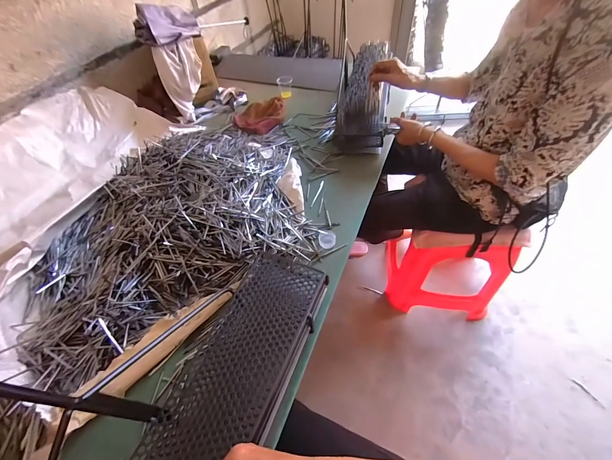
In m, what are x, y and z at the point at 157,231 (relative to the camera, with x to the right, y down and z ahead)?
(-0.342, 0.002, 0.629)

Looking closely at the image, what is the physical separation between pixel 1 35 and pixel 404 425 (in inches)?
67.22

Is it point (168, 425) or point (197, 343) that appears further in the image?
point (197, 343)

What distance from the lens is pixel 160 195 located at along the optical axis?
0.73 metres

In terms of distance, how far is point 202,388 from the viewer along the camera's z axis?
41.0 cm

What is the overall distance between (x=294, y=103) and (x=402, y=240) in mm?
748

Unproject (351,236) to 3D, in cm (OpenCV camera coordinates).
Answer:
(11.3, 1.5, 67.0)

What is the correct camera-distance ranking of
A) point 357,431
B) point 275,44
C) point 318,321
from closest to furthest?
1. point 318,321
2. point 357,431
3. point 275,44

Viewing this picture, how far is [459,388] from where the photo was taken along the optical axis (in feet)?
3.19

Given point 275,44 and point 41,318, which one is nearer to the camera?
point 41,318

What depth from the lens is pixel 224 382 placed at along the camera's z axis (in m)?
0.41

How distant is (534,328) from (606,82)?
1013 millimetres

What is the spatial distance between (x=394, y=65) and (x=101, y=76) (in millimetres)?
1055

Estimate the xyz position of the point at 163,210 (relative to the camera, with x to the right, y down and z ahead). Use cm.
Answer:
(-33.0, -4.5, 63.3)

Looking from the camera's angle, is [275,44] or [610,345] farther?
[275,44]

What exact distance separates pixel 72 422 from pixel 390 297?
101.5cm

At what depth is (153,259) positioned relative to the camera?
62.4 cm

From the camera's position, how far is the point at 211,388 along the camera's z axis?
1.342 ft

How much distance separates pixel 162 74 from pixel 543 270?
1.99 meters

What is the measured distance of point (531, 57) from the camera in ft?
1.69

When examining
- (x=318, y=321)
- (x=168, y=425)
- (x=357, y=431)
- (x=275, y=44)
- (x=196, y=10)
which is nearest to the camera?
(x=168, y=425)

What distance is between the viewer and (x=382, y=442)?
90.1 cm

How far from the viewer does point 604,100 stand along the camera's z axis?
0.44m
